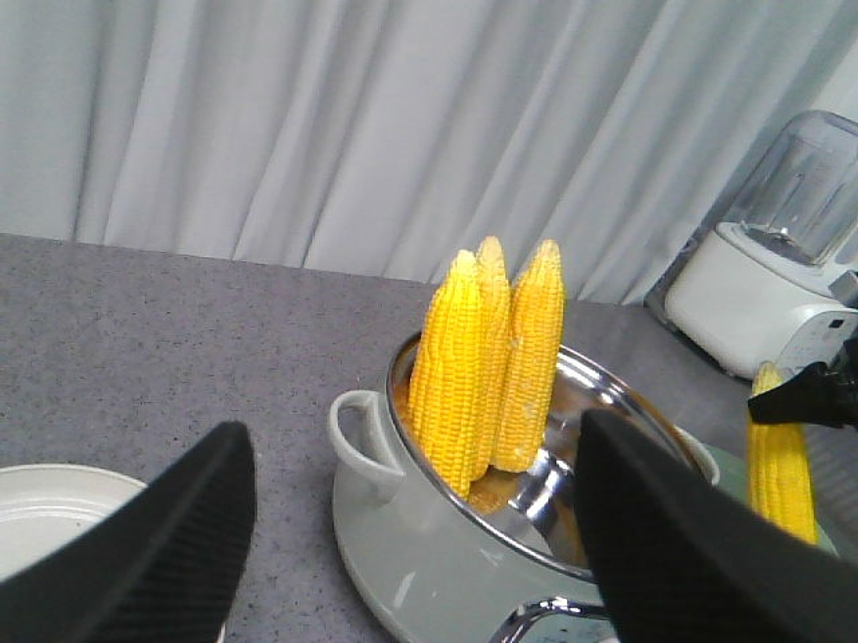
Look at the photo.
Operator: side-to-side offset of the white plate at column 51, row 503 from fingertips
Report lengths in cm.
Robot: 21.9 cm left
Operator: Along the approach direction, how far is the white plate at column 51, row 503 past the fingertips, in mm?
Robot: 240 mm
